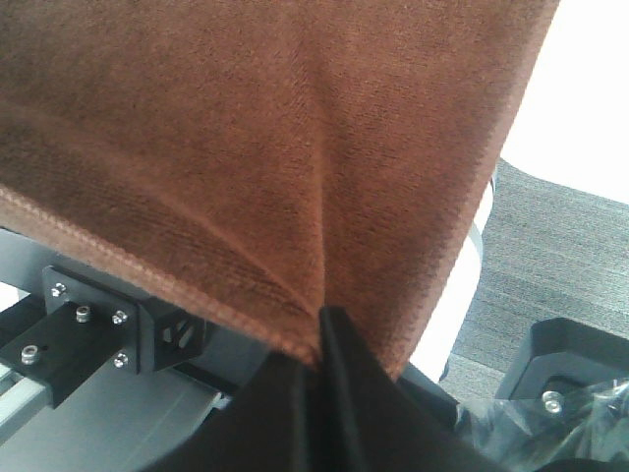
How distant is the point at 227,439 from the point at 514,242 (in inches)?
44.84

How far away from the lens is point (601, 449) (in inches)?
8.05

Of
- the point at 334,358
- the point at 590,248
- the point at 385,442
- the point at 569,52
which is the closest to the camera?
the point at 385,442

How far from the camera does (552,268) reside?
43.51 inches

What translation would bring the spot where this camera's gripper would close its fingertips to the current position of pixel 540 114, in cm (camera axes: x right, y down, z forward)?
(9.8, -7.7, 9.6)

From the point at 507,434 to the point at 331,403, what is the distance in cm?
19.3

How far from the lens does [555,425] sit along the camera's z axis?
22.0cm

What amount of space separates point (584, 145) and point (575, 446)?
0.13 meters

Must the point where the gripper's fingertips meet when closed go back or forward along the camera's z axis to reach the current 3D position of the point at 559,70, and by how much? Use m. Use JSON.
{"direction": "forward", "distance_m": 0.085}

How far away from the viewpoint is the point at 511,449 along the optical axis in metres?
0.23

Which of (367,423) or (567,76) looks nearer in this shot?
(367,423)

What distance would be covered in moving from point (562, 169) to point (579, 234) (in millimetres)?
950

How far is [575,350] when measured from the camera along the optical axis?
8.86 inches

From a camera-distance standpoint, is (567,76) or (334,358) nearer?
(334,358)

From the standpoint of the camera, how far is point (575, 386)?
0.755 ft

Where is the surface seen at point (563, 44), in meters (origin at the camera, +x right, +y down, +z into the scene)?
(0.101, -0.071, 0.201)

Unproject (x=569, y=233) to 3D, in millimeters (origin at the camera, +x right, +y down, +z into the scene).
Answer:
(546, 31, 1064)

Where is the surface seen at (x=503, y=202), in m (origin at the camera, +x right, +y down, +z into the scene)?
(0.413, -0.037, 1.081)

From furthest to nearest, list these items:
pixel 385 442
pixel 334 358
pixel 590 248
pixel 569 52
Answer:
pixel 590 248 → pixel 569 52 → pixel 334 358 → pixel 385 442

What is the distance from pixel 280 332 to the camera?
100mm

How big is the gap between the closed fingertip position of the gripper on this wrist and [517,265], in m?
1.11

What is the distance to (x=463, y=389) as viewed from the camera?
1.32 m

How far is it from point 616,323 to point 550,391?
1044 mm

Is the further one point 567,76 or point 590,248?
point 590,248

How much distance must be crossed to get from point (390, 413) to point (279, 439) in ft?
0.06

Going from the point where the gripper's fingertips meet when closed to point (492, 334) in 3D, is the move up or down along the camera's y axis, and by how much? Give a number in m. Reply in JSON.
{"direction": "down", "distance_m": 0.254}

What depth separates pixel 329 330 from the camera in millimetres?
104
